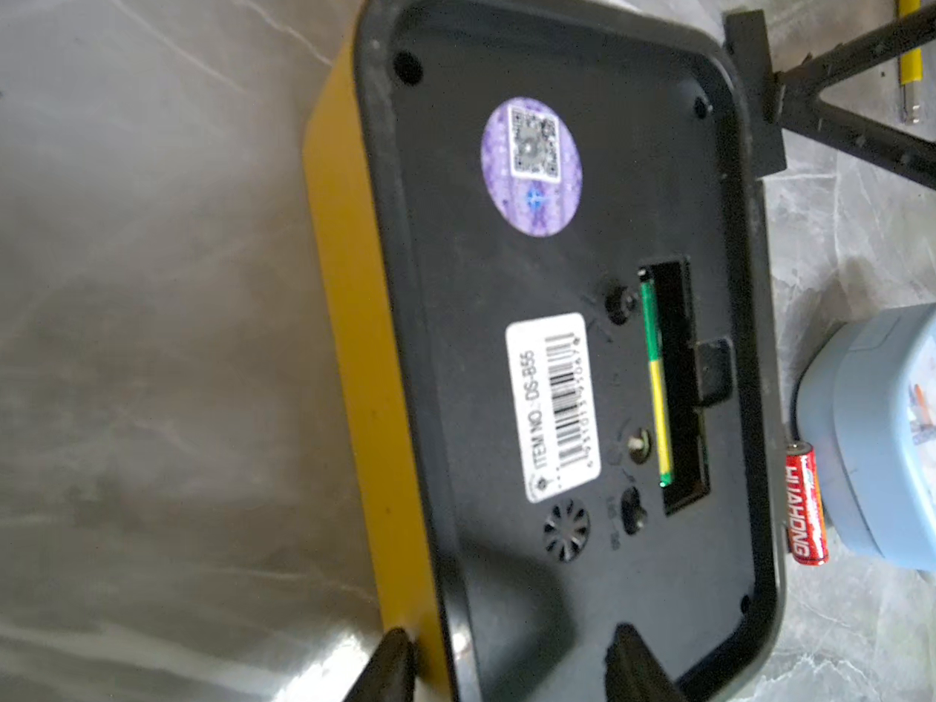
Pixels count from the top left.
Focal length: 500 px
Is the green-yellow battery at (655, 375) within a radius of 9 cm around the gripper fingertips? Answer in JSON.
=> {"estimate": true}
